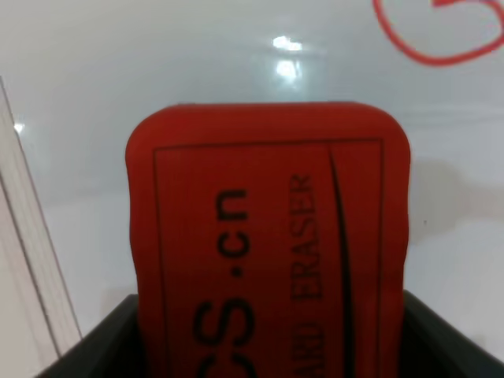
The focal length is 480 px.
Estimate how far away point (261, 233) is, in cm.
9.6
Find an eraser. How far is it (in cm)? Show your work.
Pixel: (268, 227)
Edge pixels: (131, 240), (407, 240)
Size in pixels = 407 - 131 = 276 px
Actual size ~ 5.6 cm
Distance from the camera = focal length * actual size / size in pixels = 480 * 5.6 / 276 = 9.7 cm
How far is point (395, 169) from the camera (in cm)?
9.6
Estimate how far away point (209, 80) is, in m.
0.166
